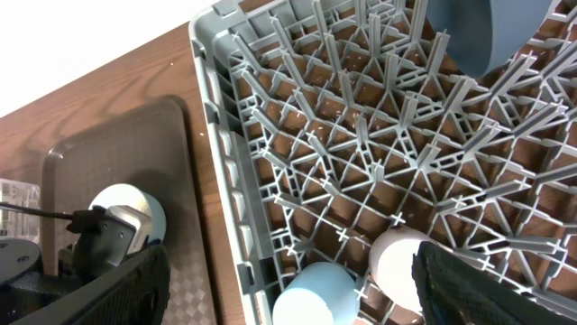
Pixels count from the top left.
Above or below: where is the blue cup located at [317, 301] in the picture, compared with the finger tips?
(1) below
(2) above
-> (1) below
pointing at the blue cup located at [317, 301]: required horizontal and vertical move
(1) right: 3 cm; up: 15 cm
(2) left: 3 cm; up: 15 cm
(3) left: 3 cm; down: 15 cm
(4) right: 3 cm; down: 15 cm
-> (4) right: 3 cm; down: 15 cm
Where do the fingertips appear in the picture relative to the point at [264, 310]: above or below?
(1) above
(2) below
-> (1) above
